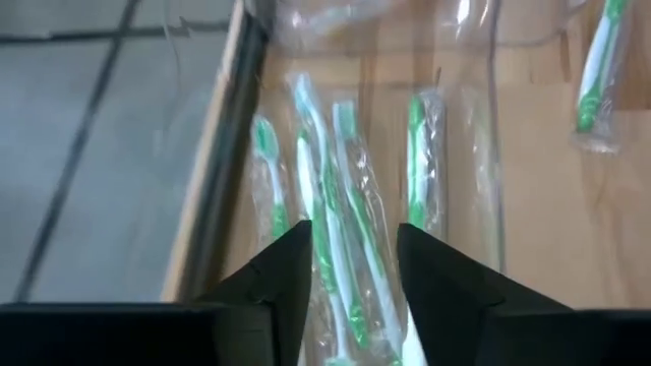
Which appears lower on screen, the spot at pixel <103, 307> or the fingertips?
the spot at pixel <103, 307>
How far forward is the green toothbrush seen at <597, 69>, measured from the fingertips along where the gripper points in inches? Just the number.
4.9
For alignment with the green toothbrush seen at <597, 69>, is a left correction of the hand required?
nope
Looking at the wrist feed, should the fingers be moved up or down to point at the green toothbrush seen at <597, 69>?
up
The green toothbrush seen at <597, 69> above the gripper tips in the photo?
yep
